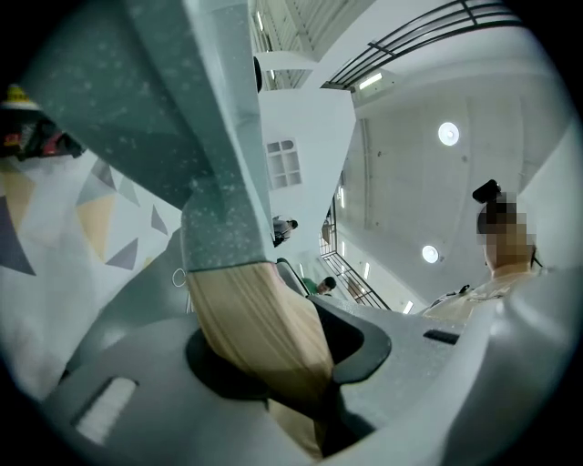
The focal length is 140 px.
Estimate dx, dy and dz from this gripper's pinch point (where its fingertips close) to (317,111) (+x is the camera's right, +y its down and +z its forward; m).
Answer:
(0.534, -2.567, 2.211)

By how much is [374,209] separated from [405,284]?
342.1 cm

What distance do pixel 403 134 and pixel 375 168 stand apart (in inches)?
70.88

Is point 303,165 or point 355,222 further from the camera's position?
point 355,222

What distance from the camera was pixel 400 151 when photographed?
3.557 m

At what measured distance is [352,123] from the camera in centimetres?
258.5

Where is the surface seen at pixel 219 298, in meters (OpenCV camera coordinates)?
(-0.033, 0.031, 0.054)

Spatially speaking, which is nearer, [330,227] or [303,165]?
[303,165]

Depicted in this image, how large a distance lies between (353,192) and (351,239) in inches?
101.79

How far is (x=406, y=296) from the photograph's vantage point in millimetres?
4032

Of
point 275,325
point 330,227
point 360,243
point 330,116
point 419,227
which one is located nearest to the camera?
point 275,325

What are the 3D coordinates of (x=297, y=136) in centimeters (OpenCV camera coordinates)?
(11.8, -190.6, 246.0)

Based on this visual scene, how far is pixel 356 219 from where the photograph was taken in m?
7.018

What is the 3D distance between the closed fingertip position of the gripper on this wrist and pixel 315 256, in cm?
520.3

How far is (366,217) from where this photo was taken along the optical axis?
6237mm

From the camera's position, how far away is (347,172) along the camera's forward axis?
6.594 metres

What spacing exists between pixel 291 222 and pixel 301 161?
1.310 meters

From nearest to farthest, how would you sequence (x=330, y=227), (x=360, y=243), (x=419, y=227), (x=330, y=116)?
(x=330, y=116), (x=419, y=227), (x=330, y=227), (x=360, y=243)

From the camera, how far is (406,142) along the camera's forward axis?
10.476 ft

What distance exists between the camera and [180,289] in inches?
41.45

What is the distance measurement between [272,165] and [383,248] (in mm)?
5772

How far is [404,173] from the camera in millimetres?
3748

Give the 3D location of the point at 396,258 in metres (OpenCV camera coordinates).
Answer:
(4.328, 1.114, 4.814)

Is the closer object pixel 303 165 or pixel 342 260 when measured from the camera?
pixel 303 165

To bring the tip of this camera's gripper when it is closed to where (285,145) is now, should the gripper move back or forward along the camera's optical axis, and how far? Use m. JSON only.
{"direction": "forward", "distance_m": 2.297}

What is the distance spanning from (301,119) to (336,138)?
907mm

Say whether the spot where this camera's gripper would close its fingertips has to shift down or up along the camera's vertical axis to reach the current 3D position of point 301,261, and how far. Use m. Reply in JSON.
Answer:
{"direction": "down", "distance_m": 1.075}
